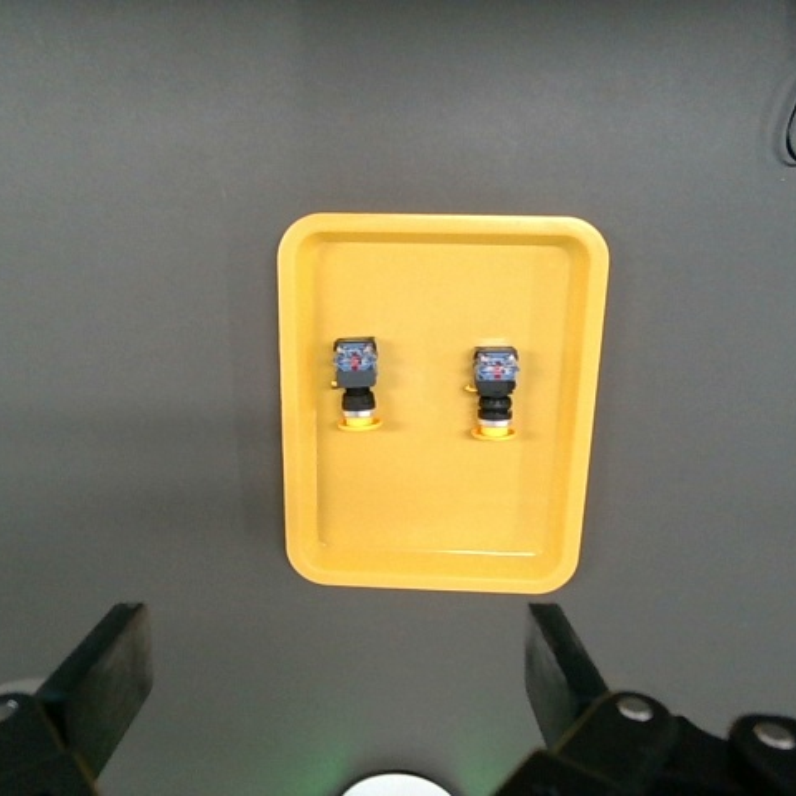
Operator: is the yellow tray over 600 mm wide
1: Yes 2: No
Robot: 2
